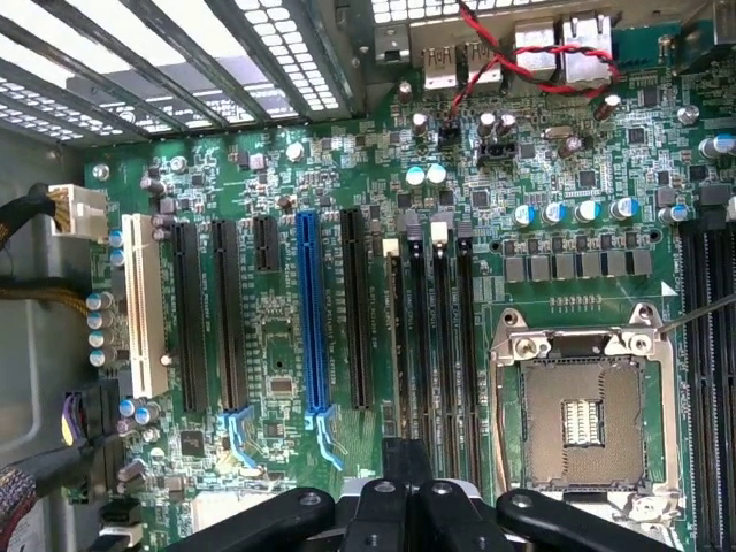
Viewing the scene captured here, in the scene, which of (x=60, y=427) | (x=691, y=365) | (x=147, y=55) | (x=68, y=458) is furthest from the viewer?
(x=60, y=427)

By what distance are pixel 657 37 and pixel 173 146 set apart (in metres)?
0.220

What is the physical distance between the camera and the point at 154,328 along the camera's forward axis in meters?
0.215

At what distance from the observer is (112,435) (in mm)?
217

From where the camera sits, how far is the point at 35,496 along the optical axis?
0.512 ft

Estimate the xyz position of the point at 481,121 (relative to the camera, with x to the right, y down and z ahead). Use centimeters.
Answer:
(4.8, -6.8, 19.0)

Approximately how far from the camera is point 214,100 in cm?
18.5

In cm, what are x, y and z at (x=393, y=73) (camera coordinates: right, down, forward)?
(1.2, -9.3, 20.2)

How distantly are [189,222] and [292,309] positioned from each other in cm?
6.7

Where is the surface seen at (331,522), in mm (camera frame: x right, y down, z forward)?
(-7, 49, 92)

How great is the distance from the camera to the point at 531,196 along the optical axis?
0.199m

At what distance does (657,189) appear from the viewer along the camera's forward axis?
193mm

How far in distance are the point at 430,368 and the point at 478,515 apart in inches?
4.61

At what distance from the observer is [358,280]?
0.201m

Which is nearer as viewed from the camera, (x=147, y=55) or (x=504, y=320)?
(x=147, y=55)

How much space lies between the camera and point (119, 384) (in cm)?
22.2

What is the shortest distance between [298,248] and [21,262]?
4.79 inches

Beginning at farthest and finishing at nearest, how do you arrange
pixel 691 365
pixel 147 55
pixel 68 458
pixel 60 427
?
pixel 60 427
pixel 691 365
pixel 68 458
pixel 147 55

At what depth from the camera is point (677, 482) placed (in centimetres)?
19.3

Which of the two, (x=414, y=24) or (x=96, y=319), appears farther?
(x=96, y=319)

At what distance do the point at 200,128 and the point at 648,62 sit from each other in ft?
0.657

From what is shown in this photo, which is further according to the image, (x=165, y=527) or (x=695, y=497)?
(x=165, y=527)

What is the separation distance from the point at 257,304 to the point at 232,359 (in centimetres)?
2.8
